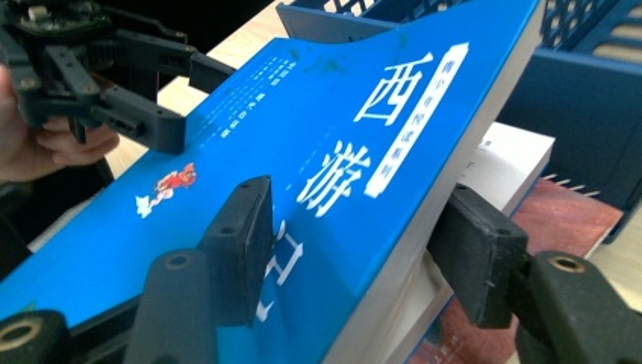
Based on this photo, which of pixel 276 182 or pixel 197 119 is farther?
pixel 197 119

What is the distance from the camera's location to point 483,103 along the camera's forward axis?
0.241ft

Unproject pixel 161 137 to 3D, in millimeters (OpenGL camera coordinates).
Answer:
(-79, 22, -162)

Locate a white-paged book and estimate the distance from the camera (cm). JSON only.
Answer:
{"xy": [515, 160], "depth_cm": 12.0}

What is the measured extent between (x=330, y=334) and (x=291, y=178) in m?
0.053

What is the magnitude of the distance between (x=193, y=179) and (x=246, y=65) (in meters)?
0.087

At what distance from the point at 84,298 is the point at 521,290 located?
144mm

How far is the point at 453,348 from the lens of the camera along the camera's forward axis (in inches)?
4.01

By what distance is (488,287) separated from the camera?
0.067m

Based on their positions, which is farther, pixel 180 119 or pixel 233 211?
pixel 180 119

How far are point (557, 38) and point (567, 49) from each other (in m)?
0.019

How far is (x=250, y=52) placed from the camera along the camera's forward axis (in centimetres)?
44.8

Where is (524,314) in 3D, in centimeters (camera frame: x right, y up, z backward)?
(3.9, -2.6, -6.3)

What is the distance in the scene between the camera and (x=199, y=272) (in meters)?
0.055

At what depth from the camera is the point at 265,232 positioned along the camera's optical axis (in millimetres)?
82

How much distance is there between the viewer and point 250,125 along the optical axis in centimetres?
15.6

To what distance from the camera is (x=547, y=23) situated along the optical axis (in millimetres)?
196

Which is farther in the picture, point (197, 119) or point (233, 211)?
point (197, 119)
